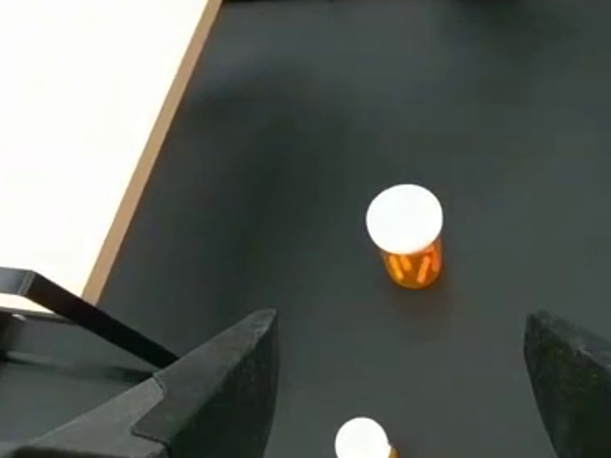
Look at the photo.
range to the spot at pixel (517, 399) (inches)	12
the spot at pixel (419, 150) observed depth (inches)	17
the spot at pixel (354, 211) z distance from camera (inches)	16
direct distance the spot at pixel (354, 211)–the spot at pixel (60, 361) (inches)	10
